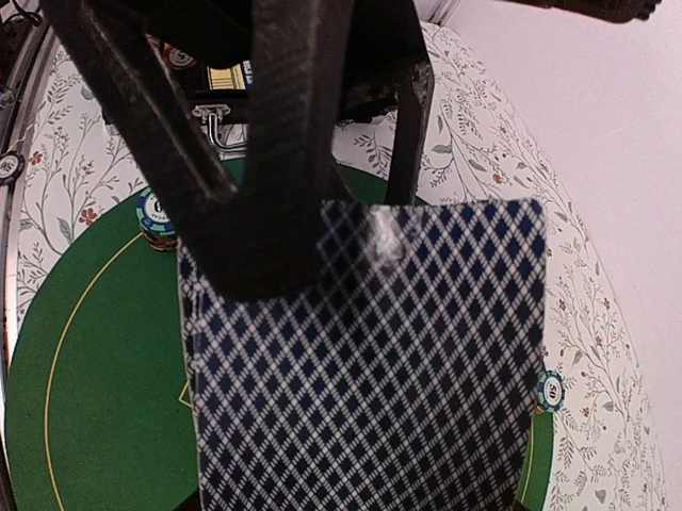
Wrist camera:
Q1. Which is closer to where the photo was taken from, the single chip at <549, 388> or the point at <162, 379>? Answer in a sentence.
A1. It's the point at <162, 379>.

Q2. Which is closer to where the photo was taken from, the point at <41, 388> or the point at <331, 459>? Answer in a sentence.
A2. It's the point at <331, 459>.

Q3. Which is closer to where the photo was taken from, the point at <61, 144> or the point at <605, 136>? Answer in a sentence.
A3. It's the point at <61, 144>.

Q4. Which is closer to where the photo was taken from, the point at <261, 498> or the point at <565, 277>? Answer in a sentence.
A4. It's the point at <261, 498>.

Q5. how far is the single chip at <549, 388> from the point at <61, 144> in real life
Report lengths in centimetres. Tell me briefly.
A5. Looks like 49.9 cm.

